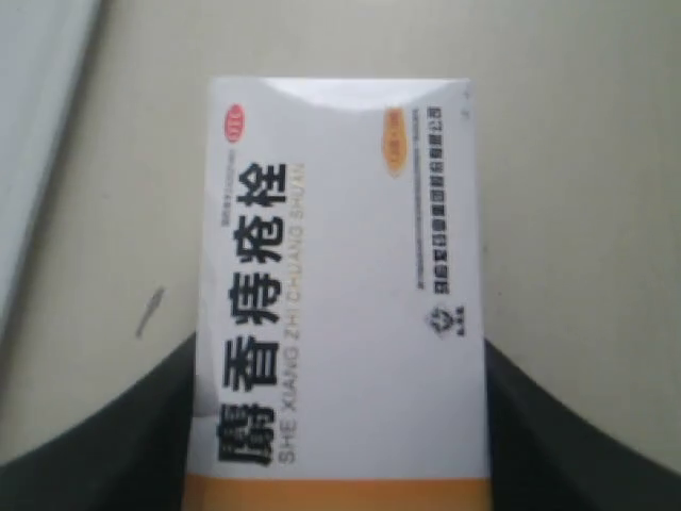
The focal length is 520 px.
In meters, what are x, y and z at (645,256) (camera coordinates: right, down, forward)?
(0.082, 0.006, 0.141)

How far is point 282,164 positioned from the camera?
103 mm

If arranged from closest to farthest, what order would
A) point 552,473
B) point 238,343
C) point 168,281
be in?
point 552,473 < point 238,343 < point 168,281

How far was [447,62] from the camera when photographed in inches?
6.20

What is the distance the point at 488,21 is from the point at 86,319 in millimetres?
143

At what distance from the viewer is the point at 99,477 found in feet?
0.21

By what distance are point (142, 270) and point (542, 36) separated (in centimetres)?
13.5

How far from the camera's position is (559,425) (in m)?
0.08

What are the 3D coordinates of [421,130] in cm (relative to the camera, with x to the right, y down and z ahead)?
(1.7, -2.0, 10.5)

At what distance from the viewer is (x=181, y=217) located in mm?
145

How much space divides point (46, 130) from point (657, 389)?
0.17 metres

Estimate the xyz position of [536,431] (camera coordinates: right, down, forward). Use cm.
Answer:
(3.1, 3.1, 8.2)

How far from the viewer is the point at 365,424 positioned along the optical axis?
3.68 inches

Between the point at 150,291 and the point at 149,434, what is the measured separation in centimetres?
6.3

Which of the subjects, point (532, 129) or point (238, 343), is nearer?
point (238, 343)

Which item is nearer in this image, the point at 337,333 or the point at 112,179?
the point at 337,333

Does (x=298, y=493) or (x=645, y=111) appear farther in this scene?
(x=645, y=111)

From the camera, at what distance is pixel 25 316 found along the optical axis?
0.451 feet

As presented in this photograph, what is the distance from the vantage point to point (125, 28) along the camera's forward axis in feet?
0.53

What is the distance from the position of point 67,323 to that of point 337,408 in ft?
0.27

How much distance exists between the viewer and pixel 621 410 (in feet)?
0.43

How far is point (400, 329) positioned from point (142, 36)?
4.81 inches

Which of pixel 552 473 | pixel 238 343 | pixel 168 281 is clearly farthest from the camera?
pixel 168 281
